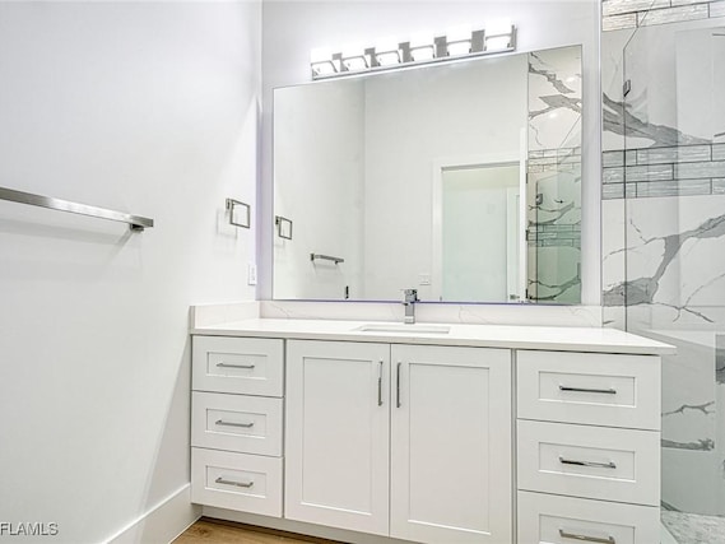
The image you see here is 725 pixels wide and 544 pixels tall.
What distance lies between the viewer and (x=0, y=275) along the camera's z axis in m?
1.04

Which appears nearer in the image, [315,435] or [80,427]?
[80,427]

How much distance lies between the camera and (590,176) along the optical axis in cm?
181

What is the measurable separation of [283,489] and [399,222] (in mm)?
1227

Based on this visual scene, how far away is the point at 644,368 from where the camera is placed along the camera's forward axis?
4.06 ft

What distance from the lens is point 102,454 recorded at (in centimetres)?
131

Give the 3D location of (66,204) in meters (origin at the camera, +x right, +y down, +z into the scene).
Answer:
(-0.75, -0.17, 1.11)

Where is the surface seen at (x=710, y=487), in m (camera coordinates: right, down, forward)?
(1.14, 0.71, 1.36)

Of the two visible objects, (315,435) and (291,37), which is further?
(291,37)

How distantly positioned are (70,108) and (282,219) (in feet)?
3.67

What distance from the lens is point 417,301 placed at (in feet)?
6.54

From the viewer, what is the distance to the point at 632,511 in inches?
48.6

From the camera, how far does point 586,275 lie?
1.80 metres

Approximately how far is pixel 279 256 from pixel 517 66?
4.73 feet

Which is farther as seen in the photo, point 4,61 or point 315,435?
point 315,435

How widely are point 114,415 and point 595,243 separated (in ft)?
6.27

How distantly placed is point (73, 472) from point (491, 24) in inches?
90.1

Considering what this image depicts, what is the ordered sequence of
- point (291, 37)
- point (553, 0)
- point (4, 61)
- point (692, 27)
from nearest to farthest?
point (4, 61), point (692, 27), point (553, 0), point (291, 37)

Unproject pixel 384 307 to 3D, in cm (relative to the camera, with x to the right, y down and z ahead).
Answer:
(11, 17, 207)

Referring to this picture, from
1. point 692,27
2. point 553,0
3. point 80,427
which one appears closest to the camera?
point 80,427

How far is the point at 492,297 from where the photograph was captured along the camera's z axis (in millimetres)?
1893

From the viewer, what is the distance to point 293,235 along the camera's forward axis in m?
2.22

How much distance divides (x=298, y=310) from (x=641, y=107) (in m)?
1.75
